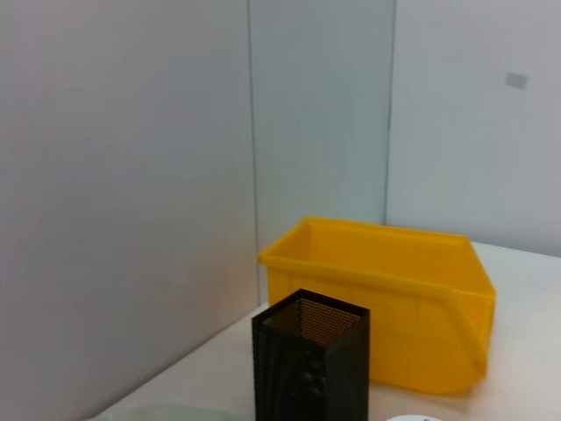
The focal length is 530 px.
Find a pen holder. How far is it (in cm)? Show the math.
Location: (311, 368)
Edge pixels: (252, 355), (369, 355)
Size in the image = 369 - 252 = 117 px
Physical size ≈ 9.7 cm
Distance = focal length × physical size / size in the image = 530 × 9.7 / 117 = 43.9 cm
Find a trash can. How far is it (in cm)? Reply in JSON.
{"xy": [394, 298], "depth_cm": 48.5}
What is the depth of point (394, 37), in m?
0.91
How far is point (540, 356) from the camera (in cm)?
57.6
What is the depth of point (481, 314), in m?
0.56
